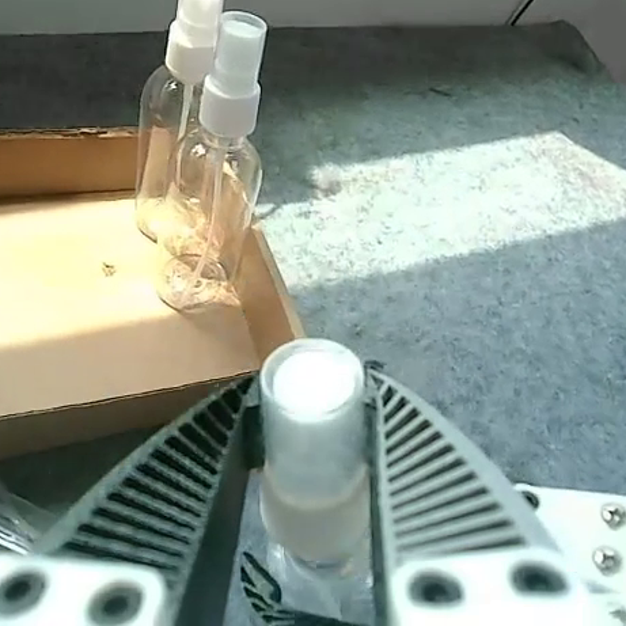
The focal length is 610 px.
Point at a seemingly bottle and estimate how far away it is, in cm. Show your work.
Pixel: (215, 171)
Edge pixels: (174, 153), (261, 170)
Span in the image = sqrt((261 - 174)^2 + (170 - 153)^2) = 89 px
Real span: about 4.0 cm
Depth = focal length * real span / span in the image = 610 * 4.0 / 89 = 27.4 cm
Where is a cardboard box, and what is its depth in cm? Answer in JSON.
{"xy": [45, 344], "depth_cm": 28.3}
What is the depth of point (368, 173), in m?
0.424
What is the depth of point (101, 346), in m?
0.290
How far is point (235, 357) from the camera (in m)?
0.305
